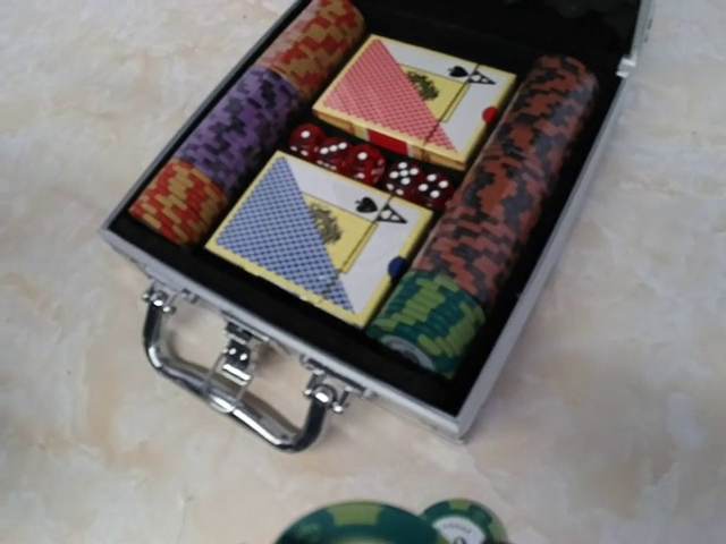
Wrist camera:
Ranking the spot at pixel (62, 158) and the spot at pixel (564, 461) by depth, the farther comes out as the spot at pixel (62, 158).
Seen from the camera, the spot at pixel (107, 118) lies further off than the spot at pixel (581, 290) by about 0.110 meters.
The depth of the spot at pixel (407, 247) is 0.256 meters.
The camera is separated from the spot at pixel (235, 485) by 0.245 meters.
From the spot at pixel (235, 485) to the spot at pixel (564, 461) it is 0.142 meters.
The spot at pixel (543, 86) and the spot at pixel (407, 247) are 0.103 meters apart.
